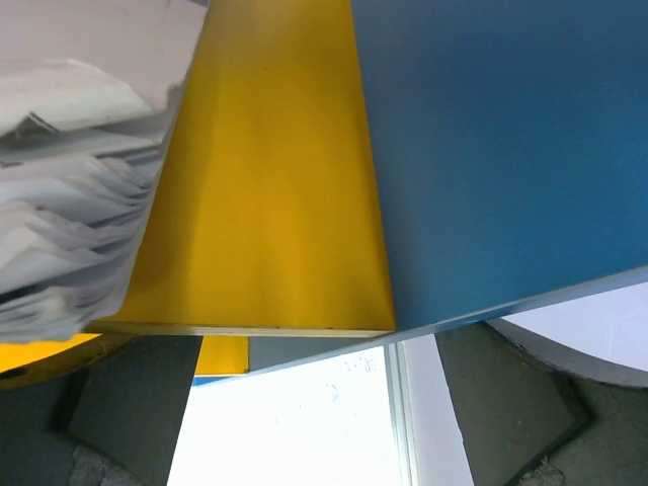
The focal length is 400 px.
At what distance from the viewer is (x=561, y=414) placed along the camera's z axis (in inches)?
2.74

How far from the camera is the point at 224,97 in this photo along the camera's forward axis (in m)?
0.099

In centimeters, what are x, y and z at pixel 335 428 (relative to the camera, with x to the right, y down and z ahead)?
(1.3, 18.3, 39.0)

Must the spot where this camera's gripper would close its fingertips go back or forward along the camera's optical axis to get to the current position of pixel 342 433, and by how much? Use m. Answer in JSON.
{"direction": "forward", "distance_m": 0.243}

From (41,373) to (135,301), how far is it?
2.1cm

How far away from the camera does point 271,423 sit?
36.1 centimetres

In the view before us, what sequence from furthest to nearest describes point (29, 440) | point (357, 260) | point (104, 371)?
point (357, 260)
point (104, 371)
point (29, 440)

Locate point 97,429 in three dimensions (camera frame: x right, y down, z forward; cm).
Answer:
(-4.5, 3.7, 7.9)

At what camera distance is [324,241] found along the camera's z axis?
0.101 metres

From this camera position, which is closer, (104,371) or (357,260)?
(104,371)

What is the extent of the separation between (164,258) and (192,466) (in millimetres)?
301

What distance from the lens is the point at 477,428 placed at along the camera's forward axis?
0.351 ft

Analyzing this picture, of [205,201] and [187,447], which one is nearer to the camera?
[205,201]

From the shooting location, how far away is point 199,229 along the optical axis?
0.296 feet

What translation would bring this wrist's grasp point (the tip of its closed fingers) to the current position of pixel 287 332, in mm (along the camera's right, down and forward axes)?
(-6, 0, -58)

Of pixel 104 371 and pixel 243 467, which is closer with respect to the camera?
pixel 104 371

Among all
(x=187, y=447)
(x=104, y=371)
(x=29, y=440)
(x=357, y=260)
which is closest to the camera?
(x=29, y=440)

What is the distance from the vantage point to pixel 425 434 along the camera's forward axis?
47.3cm

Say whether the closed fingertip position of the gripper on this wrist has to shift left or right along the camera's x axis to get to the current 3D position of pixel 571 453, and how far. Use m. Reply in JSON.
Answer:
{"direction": "right", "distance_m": 0.045}

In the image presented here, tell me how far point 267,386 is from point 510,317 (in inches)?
9.69

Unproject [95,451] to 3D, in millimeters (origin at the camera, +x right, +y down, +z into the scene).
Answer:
(-45, 41, 78)

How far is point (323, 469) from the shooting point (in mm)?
370

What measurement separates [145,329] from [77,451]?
0.024 metres

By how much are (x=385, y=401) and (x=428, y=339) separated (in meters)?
0.106

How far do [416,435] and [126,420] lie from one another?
1.521 feet

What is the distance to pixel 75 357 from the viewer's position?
0.279 feet

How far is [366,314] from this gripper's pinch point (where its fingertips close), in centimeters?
5.0
